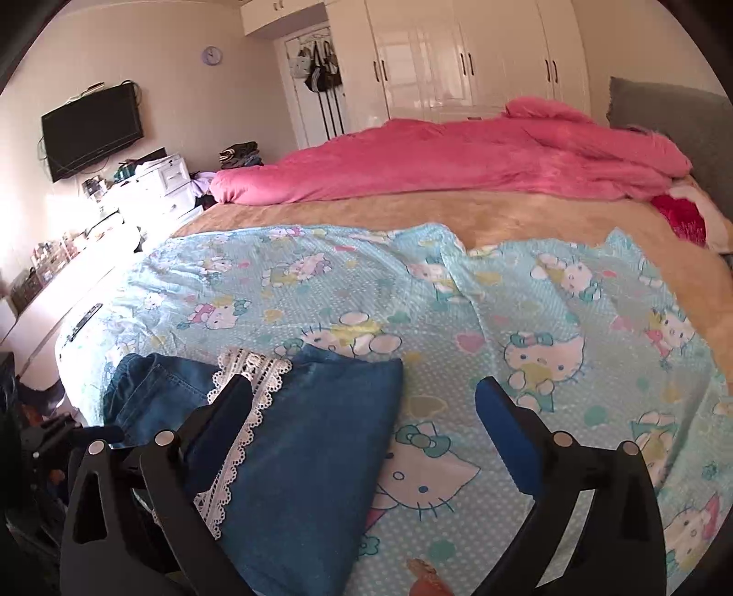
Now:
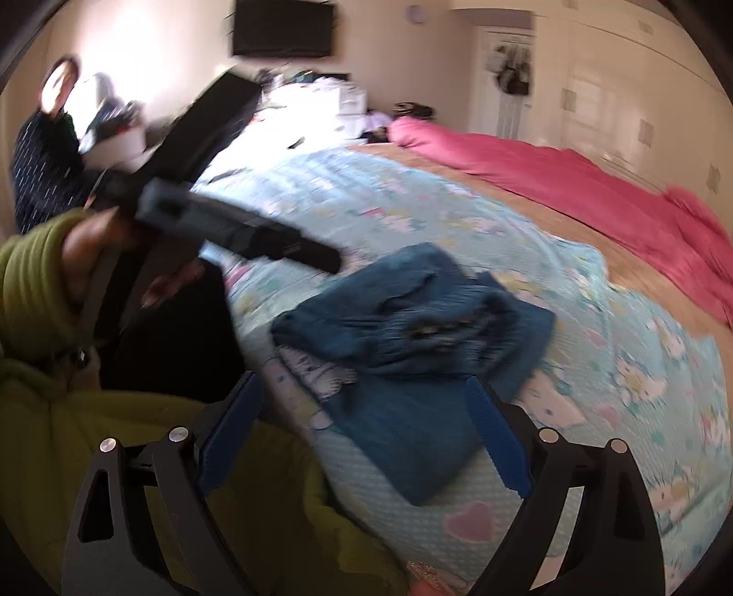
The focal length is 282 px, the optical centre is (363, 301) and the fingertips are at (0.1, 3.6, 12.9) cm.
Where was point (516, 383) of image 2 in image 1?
[371, 475]
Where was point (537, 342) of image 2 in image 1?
[385, 412]
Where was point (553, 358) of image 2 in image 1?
[414, 414]
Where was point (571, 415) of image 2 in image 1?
[456, 477]
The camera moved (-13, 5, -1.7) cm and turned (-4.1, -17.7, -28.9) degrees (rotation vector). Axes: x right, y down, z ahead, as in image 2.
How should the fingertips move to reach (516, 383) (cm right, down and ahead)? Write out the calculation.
Same point in image 1: (371, 475)
Lens distortion: too large to triangulate
Depth by eye ~ 20.2 cm
Right of the camera ~ 12.6 cm
Down from the camera ~ 6.7 cm
Offset = (right, down, depth) - fingertips = (12.6, 6.7, 20.2) - (0.1, 3.6, 12.9) = (12.5, 3.1, 7.3) cm
Would closing now pinch that exact spot? no
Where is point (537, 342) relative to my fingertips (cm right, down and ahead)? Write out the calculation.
Same point in image 1: (385, 412)
Lens distortion: too large to triangulate
Depth by eye ~ 23.5 cm
Right of the camera ~ 17.0 cm
Down from the camera ~ 4.0 cm
Offset = (right, down, depth) - fingertips = (17.0, 4.0, 23.5) - (0.1, 3.6, 12.9) = (16.9, 0.4, 10.6) cm
Would closing now pinch that exact spot? no
